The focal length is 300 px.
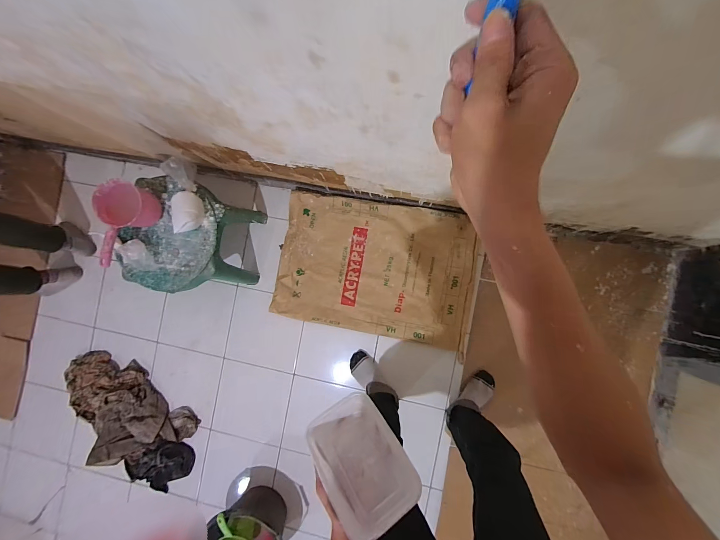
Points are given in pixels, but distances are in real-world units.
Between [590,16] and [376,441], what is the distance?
1.929ft

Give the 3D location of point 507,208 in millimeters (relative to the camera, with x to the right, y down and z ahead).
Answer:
(94, -39, 195)

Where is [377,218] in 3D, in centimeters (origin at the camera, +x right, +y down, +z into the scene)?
(6.8, -20.1, 118.0)

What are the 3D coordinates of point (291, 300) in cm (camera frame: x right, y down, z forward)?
(-27.4, 12.1, 121.6)

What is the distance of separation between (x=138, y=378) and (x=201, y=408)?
11.42 inches

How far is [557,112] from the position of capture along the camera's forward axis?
0.603ft

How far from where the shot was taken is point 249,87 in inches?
21.22

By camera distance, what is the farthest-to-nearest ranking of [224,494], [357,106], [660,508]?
[224,494], [357,106], [660,508]

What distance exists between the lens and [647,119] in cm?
43.0

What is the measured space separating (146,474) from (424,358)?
127.5 cm

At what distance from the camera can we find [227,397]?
4.217 feet

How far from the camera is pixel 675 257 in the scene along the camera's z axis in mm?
1082

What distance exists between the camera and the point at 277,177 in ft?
3.67

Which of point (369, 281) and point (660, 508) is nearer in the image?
point (660, 508)

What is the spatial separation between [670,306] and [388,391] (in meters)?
1.04

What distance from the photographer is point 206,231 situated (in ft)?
3.27

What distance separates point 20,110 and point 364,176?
1.09 meters

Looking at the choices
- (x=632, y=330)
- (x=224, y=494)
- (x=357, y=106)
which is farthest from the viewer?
(x=224, y=494)

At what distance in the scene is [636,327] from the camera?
3.602 feet

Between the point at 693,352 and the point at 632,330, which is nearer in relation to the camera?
the point at 693,352

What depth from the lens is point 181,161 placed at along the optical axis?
0.96 meters

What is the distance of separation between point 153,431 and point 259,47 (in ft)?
4.91

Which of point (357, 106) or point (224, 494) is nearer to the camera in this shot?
point (357, 106)
